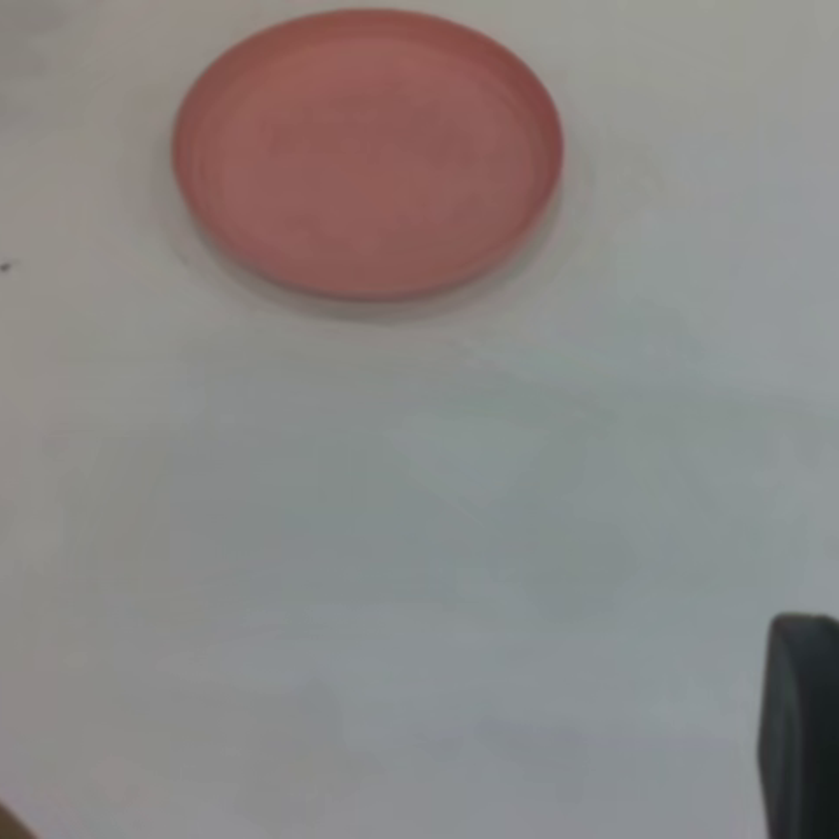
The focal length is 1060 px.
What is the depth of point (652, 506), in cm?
47.7
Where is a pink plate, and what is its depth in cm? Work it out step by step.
Position in the image: (371, 156)
Opposite edges: (173, 155), (561, 155)
Size in pixels = 561 - 173 = 388 px
Real size: about 20.1 cm
Distance from the camera = focal length * real size / size in pixels = 1060 * 20.1 / 388 = 54.9 cm
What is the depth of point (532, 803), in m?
0.41
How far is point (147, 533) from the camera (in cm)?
45.8
